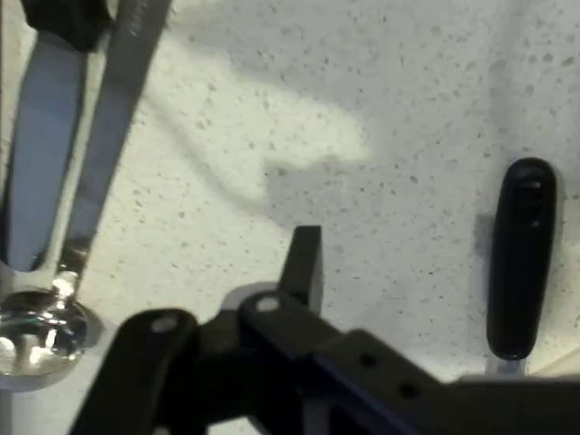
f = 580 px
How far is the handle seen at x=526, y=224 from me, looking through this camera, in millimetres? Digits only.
258
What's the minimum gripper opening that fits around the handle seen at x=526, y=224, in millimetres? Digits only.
27
